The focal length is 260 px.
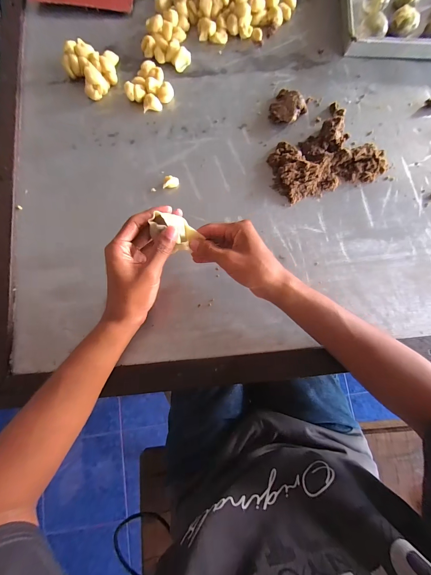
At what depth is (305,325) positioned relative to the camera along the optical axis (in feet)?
0.990

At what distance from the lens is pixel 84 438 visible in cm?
97.2

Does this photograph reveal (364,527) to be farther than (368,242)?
No

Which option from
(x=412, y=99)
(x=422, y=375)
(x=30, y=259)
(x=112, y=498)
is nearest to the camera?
(x=422, y=375)

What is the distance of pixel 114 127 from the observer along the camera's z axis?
0.402 metres

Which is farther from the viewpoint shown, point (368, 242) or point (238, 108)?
point (238, 108)

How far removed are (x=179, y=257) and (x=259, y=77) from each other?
0.331m

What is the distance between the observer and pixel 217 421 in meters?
0.406

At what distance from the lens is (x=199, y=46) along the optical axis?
1.411 ft

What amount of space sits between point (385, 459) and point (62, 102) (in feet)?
2.990

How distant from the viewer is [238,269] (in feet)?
0.904

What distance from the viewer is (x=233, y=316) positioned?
35.4 cm

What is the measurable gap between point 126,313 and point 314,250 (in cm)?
27.2

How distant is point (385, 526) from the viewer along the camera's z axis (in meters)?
0.206

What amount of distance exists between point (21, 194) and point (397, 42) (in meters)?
0.621

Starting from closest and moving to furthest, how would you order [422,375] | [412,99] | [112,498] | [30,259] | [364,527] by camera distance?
[364,527] < [422,375] < [30,259] < [412,99] < [112,498]

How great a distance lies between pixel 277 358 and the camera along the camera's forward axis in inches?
16.68

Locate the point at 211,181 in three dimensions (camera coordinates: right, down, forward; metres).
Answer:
(-0.006, -0.160, 0.386)

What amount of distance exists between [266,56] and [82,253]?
0.439 m

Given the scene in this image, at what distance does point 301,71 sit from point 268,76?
0.053 metres

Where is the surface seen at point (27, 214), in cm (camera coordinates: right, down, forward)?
(-27.7, -10.7, 37.6)

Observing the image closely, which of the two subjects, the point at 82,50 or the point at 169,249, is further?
the point at 82,50

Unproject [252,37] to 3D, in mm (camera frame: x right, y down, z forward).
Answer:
(63, -422, 431)
